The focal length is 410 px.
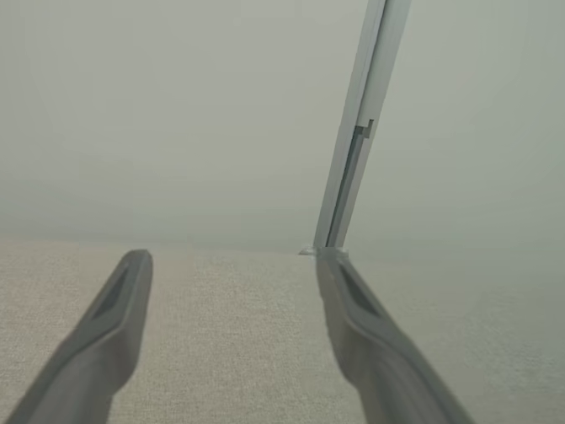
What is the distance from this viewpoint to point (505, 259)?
3.239ft

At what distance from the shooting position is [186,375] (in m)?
0.295

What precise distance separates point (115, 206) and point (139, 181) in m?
0.062

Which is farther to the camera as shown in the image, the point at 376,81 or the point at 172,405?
the point at 376,81

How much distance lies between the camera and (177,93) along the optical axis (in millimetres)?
673

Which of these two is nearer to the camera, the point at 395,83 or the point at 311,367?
the point at 311,367

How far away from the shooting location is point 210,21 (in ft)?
2.109

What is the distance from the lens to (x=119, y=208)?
0.719 meters

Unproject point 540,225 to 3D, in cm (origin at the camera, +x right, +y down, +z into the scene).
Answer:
(55.9, 2.9, 96.9)

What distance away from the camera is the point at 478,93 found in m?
0.818

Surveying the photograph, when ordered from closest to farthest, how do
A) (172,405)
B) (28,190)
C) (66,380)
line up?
1. (66,380)
2. (172,405)
3. (28,190)

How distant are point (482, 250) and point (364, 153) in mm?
374

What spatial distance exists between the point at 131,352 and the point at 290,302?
335mm

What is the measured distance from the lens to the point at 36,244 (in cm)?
45.1

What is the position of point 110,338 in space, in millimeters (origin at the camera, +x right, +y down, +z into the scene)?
(-31, 23, 74)

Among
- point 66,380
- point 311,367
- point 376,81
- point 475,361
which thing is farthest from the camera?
point 376,81

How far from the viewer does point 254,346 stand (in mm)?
335

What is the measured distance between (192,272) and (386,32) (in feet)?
1.811

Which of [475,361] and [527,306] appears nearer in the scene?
[475,361]

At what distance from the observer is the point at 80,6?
23.01 inches

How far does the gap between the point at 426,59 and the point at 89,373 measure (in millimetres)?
819

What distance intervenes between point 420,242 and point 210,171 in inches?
18.89

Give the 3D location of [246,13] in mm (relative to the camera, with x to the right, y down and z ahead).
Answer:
(-57, -314, 652)
